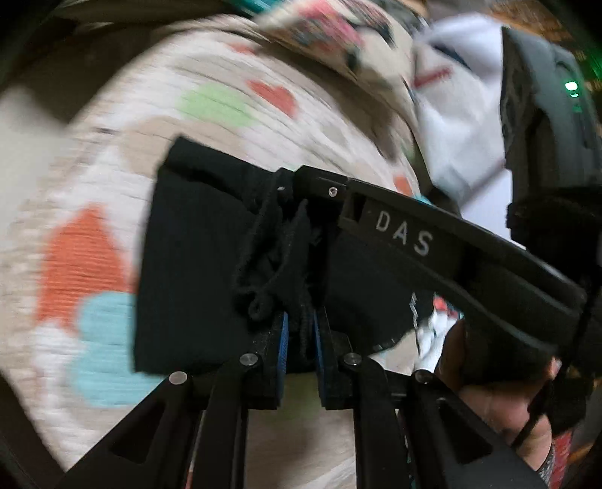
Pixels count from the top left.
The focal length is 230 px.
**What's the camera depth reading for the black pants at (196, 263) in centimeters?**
15.0 cm

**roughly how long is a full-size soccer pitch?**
about 105 meters

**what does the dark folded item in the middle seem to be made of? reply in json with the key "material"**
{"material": "fabric"}

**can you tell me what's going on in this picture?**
a black gripper is reaching over a folded black piece of clothing on a colorful patterned cover, with a hand at the right edge and more fabric piled at the top.

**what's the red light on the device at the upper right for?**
that light is actually green, and the photo doesn't show what it's for.

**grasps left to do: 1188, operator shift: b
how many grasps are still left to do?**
there are 1188 grasps left to do.

